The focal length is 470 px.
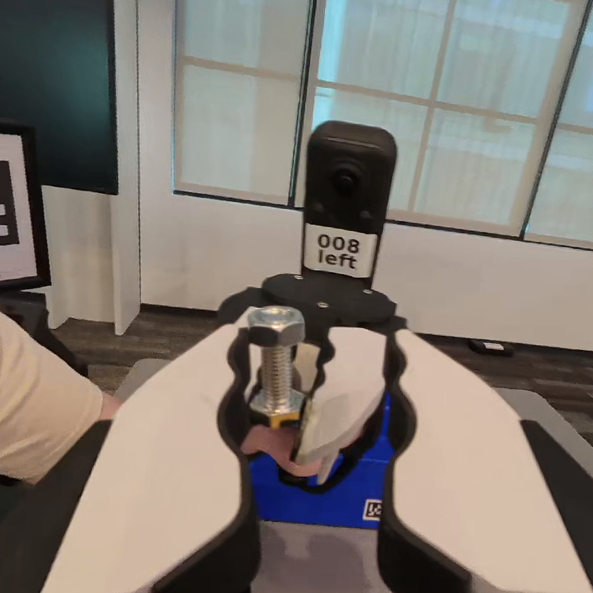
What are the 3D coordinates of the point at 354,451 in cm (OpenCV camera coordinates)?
(3.1, 8.3, 23.6)

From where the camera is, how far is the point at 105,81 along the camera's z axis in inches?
54.67

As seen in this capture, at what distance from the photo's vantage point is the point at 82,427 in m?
0.432

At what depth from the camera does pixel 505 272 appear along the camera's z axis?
309.3cm

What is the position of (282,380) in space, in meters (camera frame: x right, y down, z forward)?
(-0.004, 0.028, 0.149)

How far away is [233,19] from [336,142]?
291.2cm

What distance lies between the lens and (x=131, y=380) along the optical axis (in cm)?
76.2

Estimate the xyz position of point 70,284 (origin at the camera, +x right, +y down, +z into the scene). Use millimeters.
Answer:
(-1295, -41, 2825)

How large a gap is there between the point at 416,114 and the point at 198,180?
1361mm

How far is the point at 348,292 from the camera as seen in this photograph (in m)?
0.263

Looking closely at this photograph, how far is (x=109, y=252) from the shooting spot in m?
2.799

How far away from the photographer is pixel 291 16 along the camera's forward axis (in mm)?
2780

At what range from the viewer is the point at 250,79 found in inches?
112.25

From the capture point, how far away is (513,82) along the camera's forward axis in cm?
288.9
